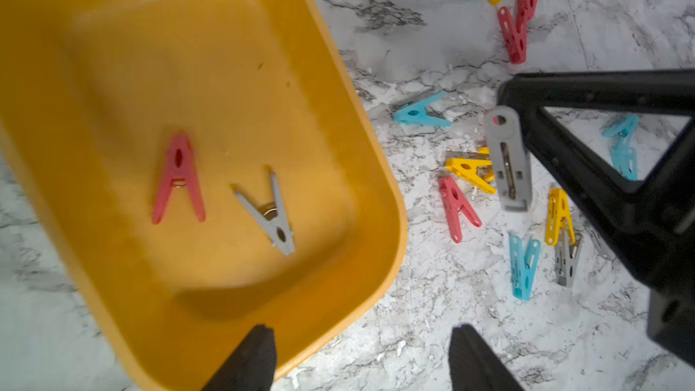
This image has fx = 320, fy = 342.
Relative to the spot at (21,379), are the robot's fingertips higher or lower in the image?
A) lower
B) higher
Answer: B)
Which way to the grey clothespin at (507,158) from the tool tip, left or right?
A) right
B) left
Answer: A)
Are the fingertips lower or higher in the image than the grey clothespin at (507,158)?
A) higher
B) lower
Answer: B)
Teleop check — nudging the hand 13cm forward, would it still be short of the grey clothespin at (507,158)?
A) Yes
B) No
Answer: B)
